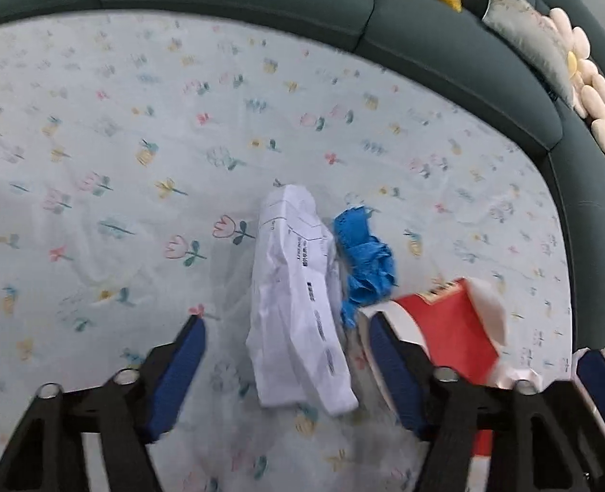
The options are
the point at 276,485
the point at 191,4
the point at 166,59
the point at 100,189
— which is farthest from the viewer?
the point at 191,4

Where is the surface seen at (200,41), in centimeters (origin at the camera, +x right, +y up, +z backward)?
(-9.3, 19.3, -21.8)

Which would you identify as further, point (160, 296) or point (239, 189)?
point (239, 189)

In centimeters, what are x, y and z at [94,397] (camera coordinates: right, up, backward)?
(-5.9, -4.5, -6.1)

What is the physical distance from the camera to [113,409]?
0.056 metres

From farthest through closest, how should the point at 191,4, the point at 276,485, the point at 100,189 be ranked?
1. the point at 191,4
2. the point at 100,189
3. the point at 276,485

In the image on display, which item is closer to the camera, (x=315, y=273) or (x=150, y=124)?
(x=315, y=273)

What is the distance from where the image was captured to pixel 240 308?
15.3cm

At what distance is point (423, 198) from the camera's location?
0.706 feet

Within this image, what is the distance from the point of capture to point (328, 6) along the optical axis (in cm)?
48.0

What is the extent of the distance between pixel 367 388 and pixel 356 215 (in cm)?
10.3

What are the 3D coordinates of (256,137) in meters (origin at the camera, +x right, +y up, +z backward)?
(-0.031, 0.075, -0.194)

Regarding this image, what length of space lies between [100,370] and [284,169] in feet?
0.545

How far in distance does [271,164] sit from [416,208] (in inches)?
4.37

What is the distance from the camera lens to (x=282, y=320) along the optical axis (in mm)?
127

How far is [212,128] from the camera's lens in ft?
0.614

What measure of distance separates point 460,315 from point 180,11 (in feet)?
2.482

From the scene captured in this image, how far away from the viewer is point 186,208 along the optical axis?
163 millimetres

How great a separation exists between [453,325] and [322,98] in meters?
0.197

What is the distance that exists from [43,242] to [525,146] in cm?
104.8

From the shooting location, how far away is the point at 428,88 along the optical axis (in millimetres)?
613

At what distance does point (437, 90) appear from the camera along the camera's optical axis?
1.995 ft

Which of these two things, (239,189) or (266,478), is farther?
(239,189)
